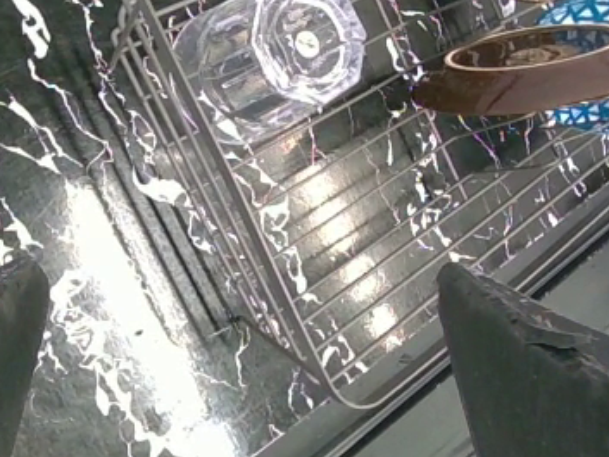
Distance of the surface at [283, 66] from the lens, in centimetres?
Close to 32.2cm.
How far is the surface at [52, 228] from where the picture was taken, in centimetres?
The depth is 36.9cm.
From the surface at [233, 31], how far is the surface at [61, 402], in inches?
8.7in or so.
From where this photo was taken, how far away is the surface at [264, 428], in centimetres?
It's about 43.4cm away.
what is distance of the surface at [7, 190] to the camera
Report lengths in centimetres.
I'd estimate 35.7cm.
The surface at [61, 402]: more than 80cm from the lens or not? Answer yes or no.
No.
